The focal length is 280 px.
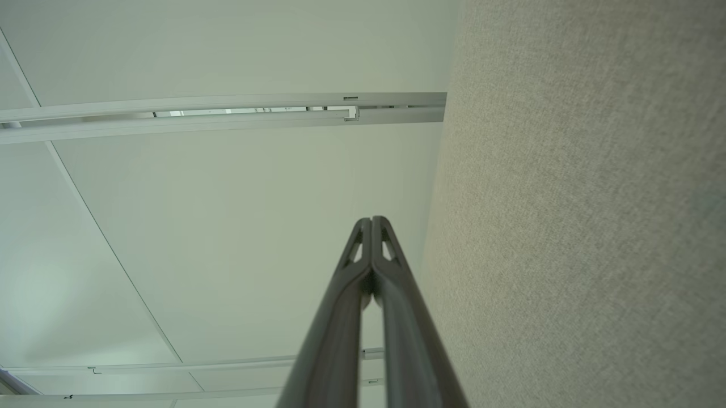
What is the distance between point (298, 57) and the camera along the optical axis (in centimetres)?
62.6

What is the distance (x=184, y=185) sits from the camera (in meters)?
0.708

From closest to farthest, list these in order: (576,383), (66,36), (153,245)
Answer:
(576,383), (66,36), (153,245)

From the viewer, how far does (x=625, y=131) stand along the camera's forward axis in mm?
123

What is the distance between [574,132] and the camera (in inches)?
5.99

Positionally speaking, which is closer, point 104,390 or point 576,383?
point 576,383

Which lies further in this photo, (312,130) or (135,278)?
(135,278)

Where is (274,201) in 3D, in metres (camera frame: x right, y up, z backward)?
(-0.235, 0.004, -0.757)

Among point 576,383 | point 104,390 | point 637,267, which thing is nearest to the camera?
point 637,267

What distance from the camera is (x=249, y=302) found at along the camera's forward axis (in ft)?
2.997

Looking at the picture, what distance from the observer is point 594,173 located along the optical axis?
0.461 ft

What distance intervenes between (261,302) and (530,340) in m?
0.884

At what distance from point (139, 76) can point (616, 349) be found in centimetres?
86.9

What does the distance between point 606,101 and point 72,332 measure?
144.8 cm

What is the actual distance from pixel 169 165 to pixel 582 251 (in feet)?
2.653

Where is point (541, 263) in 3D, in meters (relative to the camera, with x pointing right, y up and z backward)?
(0.118, -0.040, -0.180)

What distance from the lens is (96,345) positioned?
0.944m

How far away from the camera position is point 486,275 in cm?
25.4

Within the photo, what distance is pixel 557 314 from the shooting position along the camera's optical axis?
0.169 m

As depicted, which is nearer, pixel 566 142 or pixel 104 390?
pixel 566 142

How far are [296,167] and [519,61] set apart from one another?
23.46 inches

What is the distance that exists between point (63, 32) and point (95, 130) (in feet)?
0.689

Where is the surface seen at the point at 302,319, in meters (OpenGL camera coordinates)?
(-0.206, -0.414, -0.983)
